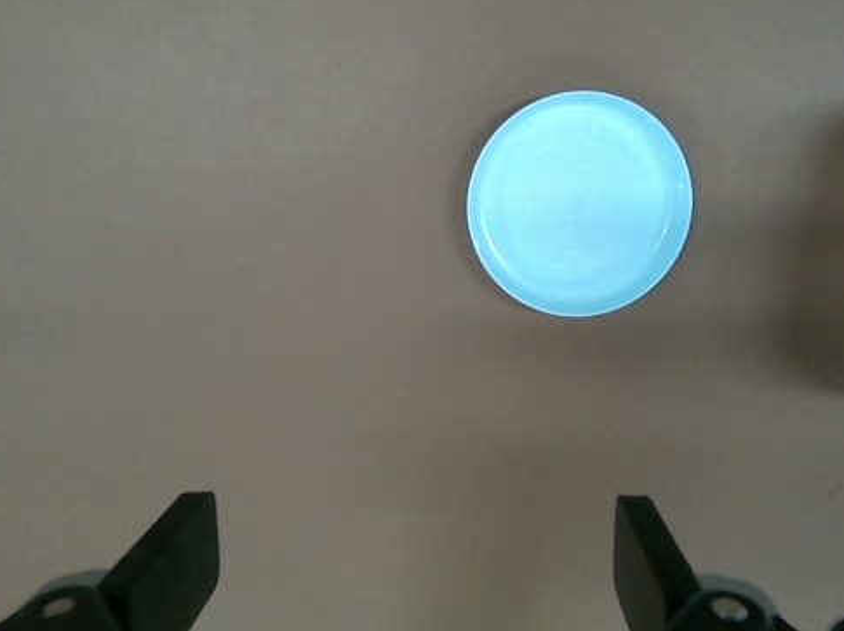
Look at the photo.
Aligning the claw with the light blue plate @ (x=582, y=185) in the tool frame takes 11.3 centimeters to the right and 10.5 centimeters up.
Looking down the gripper's axis, the fingertips are behind the light blue plate @ (x=582, y=185) by 41.1 centimeters.
